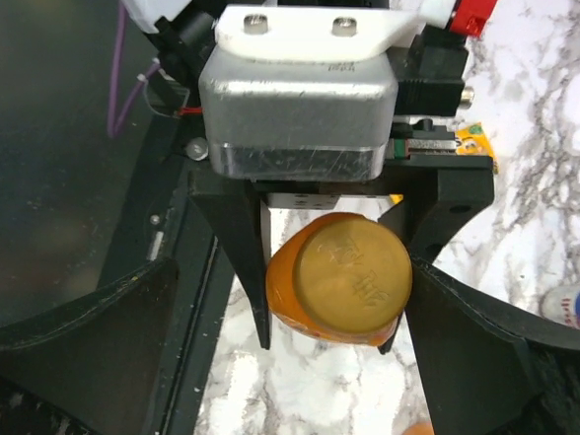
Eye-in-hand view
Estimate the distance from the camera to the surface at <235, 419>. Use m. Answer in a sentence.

The distance from the camera to the surface at <235, 419> is 0.41 m.

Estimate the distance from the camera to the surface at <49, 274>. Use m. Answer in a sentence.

The distance from the camera to the surface at <49, 274> is 0.48 m.

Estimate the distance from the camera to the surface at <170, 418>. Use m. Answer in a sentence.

The distance from the camera to the surface at <170, 418> is 0.43 m.

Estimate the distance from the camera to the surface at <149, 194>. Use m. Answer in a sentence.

The distance from the camera to the surface at <149, 194> is 0.48 m.

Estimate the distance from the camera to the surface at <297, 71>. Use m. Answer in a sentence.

The distance from the camera to the surface at <297, 71> is 0.08 m.

